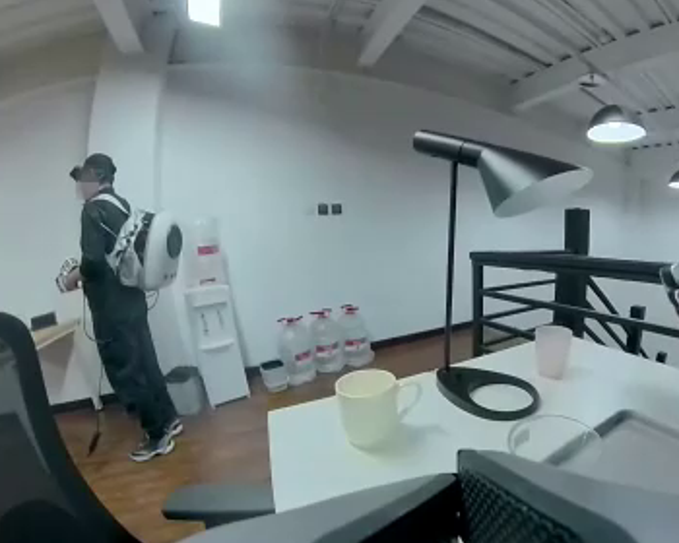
**Looking at this photo, what's the depth of the pink cup, in cm? If it isn't there, say 'n/a'.**
45

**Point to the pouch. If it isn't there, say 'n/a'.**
n/a

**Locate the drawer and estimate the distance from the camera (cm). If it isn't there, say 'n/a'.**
n/a

**Locate a yellow mug and estimate the distance from the camera (cm). If it isn't there, say 'n/a'.**
column 371, row 408, 37 cm

**The surface at column 561, row 278 is how far from the camera, in cm?**
166

